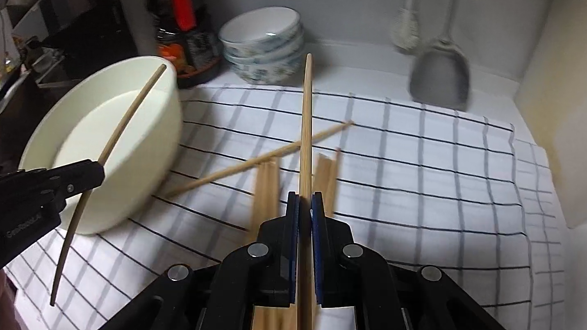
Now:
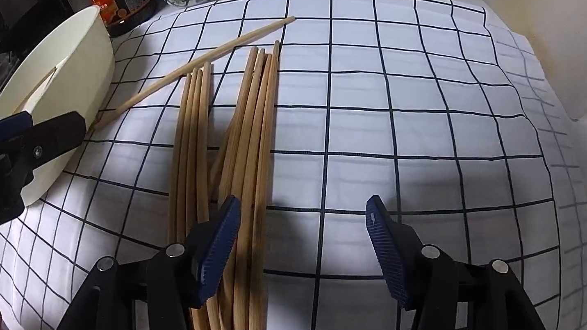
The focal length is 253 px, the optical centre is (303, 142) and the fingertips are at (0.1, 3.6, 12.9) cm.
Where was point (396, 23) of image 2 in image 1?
[437, 141]
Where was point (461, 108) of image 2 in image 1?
[474, 228]
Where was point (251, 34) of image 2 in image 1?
[315, 135]
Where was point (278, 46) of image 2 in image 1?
[338, 154]
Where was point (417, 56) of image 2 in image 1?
[449, 177]
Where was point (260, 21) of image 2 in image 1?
[323, 121]
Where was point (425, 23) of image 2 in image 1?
[461, 142]
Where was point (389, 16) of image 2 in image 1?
[432, 133]
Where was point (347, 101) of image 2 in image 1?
[389, 216]
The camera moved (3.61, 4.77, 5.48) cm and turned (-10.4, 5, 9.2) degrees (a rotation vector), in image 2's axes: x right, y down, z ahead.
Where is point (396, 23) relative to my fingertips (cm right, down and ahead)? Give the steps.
In image 1: (437, 141)
Lens distortion: too large to triangulate
Depth by eye ≈ 23.1 cm
Right of the camera ≈ 9.8 cm
Down from the camera ≈ -12.5 cm
From the fingertips = (right, down, depth) - fingertips = (9.8, -12.5, 23.1) - (0.1, 3.6, 12.9) = (9.7, -16.1, 10.2) cm
Between the fingers? no
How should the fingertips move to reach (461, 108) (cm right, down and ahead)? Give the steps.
In image 1: (474, 228)
Lens distortion: too large to triangulate
Depth by eye ≈ 17.5 cm
Right of the camera ≈ 12.9 cm
Down from the camera ≈ -2.8 cm
From the fingertips = (right, down, depth) - fingertips = (12.9, -2.8, 17.5) - (0.1, 3.6, 12.9) = (12.8, -6.4, 4.6) cm
Between the fingers? no
